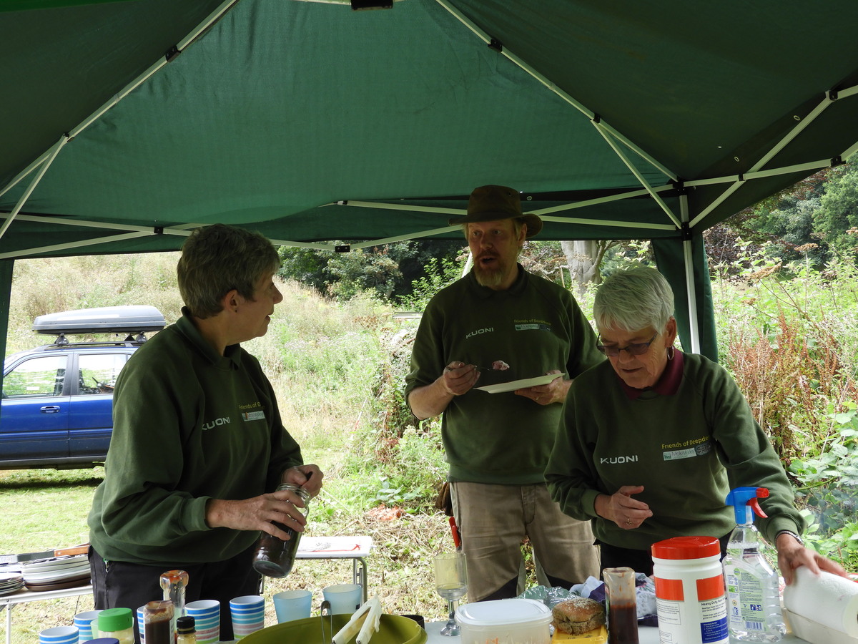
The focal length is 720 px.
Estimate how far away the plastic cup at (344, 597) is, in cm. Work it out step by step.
Opposite edges: (323, 599), (362, 599)
Physical size: about 8.2 cm
Size in pixels = 362 - 323 = 39 px
Distance = focal length * physical size / size in pixels = 720 * 8.2 / 39 = 151.4 cm
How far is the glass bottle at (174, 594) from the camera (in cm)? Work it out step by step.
Opposite edges: (182, 570), (175, 623)
Physical size: about 11.1 cm
Size in pixels = sqrt((182 - 175)^2 + (623 - 570)^2) = 53 px
Distance = focal length * physical size / size in pixels = 720 * 11.1 / 53 = 150.8 cm
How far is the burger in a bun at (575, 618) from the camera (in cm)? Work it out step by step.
Opposite edges: (552, 615), (605, 616)
Physical size: about 11.0 cm
Size in pixels = sqrt((605 - 552)^2 + (616 - 615)^2) = 53 px
Distance = focal length * physical size / size in pixels = 720 * 11.0 / 53 = 149.4 cm
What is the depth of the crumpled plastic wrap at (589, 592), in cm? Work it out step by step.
Opposite edges: (519, 595), (656, 618)
Physical size: about 31.3 cm
Size in pixels = sqrt((656 - 519)^2 + (618 - 595)^2) = 139 px
Distance = focal length * physical size / size in pixels = 720 * 31.3 / 139 = 162.1 cm
